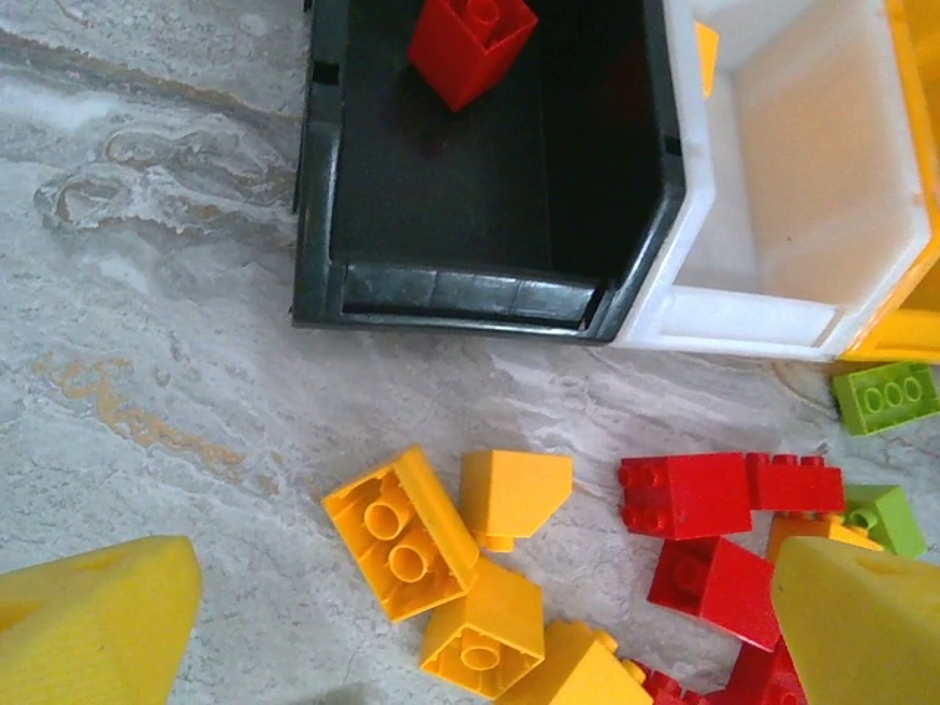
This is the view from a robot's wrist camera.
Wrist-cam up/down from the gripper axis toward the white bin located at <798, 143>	up
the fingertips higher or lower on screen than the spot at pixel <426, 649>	higher
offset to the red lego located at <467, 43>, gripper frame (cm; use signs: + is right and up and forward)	-0.7, 8.4, 17.6
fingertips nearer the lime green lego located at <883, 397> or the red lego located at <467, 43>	red lego
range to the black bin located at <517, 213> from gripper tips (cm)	18.8
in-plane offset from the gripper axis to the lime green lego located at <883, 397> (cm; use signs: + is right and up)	20.9, -7.7
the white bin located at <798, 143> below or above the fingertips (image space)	above
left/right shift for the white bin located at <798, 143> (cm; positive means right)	15.3
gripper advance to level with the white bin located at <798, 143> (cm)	23.0
